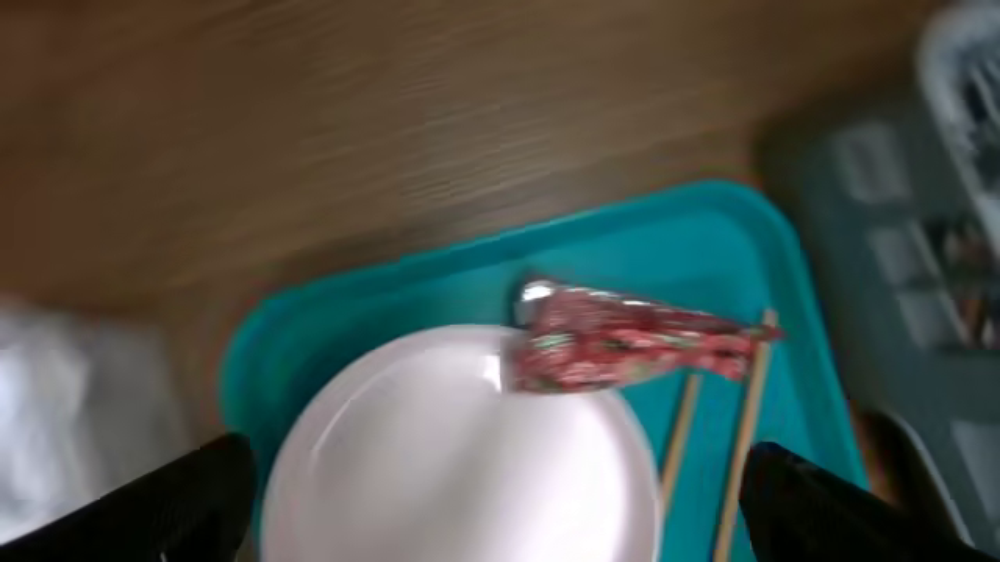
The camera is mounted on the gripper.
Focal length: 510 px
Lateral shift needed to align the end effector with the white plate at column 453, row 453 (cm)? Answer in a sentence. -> Taken left-right from the claw, the white plate at column 453, row 453 is located 2.4 cm to the left.
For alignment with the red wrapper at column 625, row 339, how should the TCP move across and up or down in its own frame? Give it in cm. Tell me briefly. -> You'd move 5.7 cm to the right and 5.4 cm down.
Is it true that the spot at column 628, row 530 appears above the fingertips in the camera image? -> No.
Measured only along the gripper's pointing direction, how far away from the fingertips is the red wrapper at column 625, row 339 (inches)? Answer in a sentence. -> Ignoring sideways offset, the red wrapper at column 625, row 339 is ahead of the fingertips along the tool axis by 5.0 in.
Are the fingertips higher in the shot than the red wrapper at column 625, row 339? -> No.
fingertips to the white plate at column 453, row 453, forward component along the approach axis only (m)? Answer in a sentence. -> Looking down the gripper's axis, the fingertips are behind the white plate at column 453, row 453 by 0.123 m.
